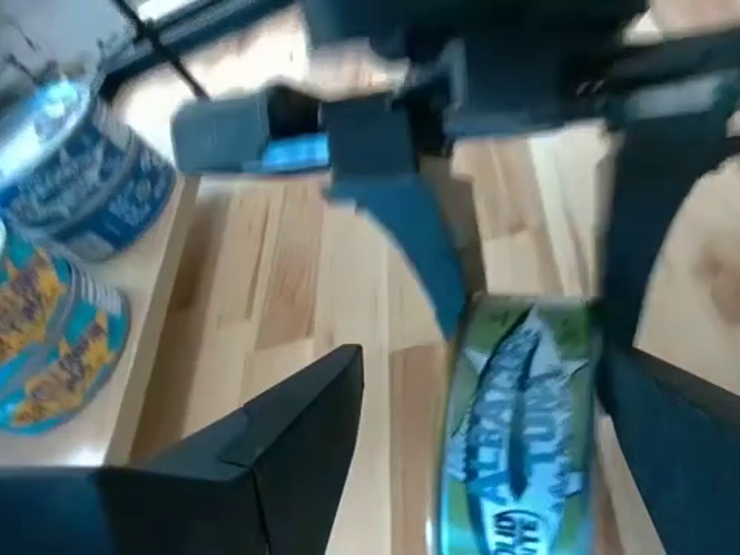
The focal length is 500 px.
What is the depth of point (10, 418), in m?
0.219
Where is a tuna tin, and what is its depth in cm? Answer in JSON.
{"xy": [62, 170], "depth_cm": 25.2}
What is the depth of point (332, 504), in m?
0.086
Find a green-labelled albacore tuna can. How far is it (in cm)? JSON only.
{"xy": [514, 495], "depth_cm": 10.0}
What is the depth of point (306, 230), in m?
0.315
